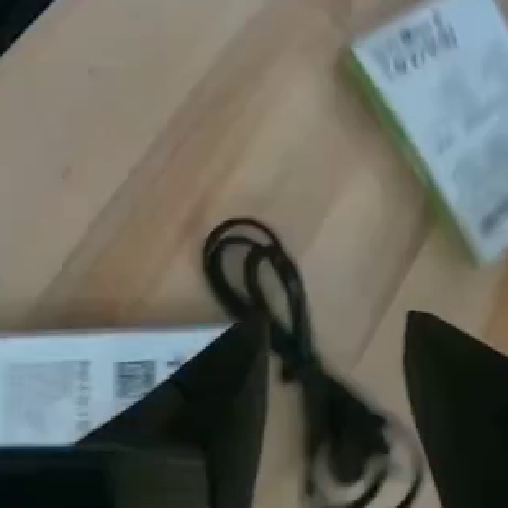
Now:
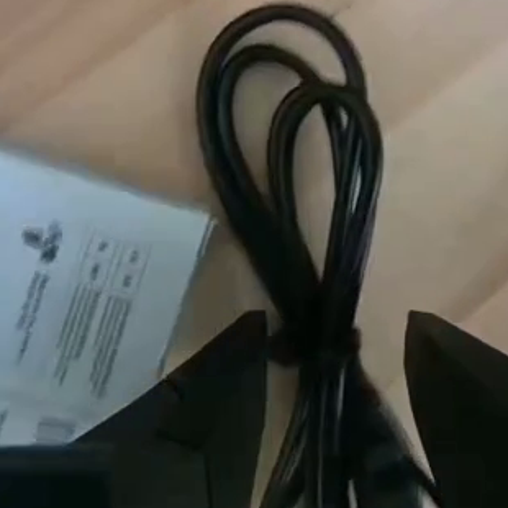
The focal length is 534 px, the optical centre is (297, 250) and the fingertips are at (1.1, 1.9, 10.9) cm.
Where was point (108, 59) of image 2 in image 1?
[165, 272]
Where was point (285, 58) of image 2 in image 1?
[239, 240]
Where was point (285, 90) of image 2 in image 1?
[245, 254]
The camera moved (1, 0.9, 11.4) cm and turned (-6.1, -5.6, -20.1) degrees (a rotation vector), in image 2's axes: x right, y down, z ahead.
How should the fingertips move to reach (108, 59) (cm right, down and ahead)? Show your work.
Same point in image 1: (165, 272)
Lens distortion: small
Corrected for the turn = (165, 272) rotated by (6.1, 5.6, 20.1) degrees = (228, 179)
Parallax in x = 228 - 108 = 120 px
Pixels from centre = 228 - 297 = -69 px
Depth = (focal length * move right - pixels from centre * move ahead) / parallax = (534 * 1 - (-69) * 11.4) / 120 = (534 - (-786.6)) / 120 = 1320.6 / 120 = 11.0 cm
Right of the camera = (x - centre x) * depth / focal length = (108 - 297) * 11.0 / 534 = -3.9 cm
Down from the camera = (y - centre y) * depth / focal length = (59 - 250) * 11.0 / 534 = -3.9 cm
From the fingertips = (right, down, depth) - fingertips = (-3.9, -3.9, 11.0) - (1.1, 1.9, 10.9) = (-5.0, -5.8, 0.1) cm
Between the fingers? no
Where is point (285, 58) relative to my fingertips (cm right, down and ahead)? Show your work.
Same point in image 1: (239, 240)
Lens distortion: small
Corrected for the turn = (239, 240) rotated by (6.1, 5.6, 20.1) degrees = (307, 174)
Parallax in y = 174 - 58 = 116 px
Pixels from centre = 174 - 250 = -76 px
Depth = (focal length * move down - pixels from centre * move ahead) / parallax = (534 * 0.9 - (-76) * 11.4) / 116 = (480.6 - (-866.4)) / 116 = 1347 / 116 = 11.6 cm
Right of the camera = (x - centre x) * depth / focal length = (285 - 297) * 11.6 / 534 = -0.3 cm
Down from the camera = (y - centre y) * depth / focal length = (58 - 250) * 11.6 / 534 = -4.2 cm
From the fingertips = (right, down, depth) - fingertips = (-0.3, -4.2, 11.6) - (1.1, 1.9, 10.9) = (-1.4, -6.1, 0.7) cm
Between the fingers? no
